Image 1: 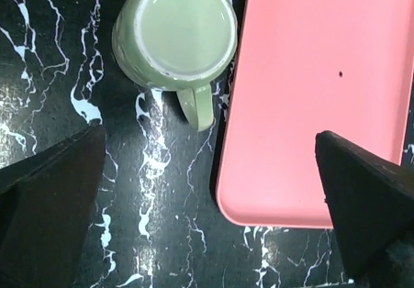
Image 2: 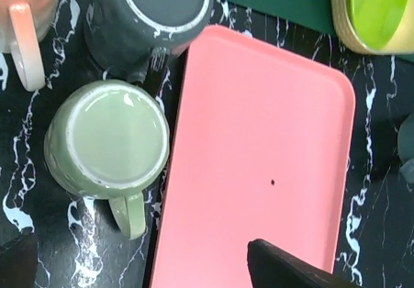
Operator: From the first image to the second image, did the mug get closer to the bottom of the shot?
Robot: Yes
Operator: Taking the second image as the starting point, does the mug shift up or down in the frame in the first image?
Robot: Up
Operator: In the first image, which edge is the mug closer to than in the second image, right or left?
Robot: Right
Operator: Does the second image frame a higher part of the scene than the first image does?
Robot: Yes
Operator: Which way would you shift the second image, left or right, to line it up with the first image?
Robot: Right
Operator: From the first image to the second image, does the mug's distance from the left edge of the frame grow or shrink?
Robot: Shrink
